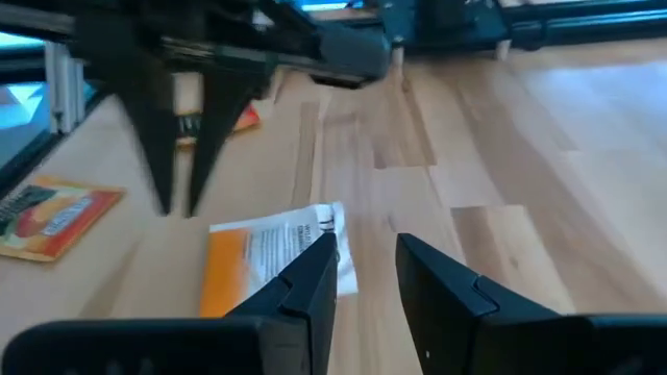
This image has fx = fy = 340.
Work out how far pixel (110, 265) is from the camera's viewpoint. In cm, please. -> Maybe 19.5 cm.
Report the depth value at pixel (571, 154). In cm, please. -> Maybe 23.3 cm.
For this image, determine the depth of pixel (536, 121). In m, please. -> It's about 0.265 m away.
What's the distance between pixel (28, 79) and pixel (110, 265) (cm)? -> Looks like 35.6 cm.
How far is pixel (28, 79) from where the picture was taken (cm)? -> Estimated at 39.7 cm.
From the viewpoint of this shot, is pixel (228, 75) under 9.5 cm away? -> No
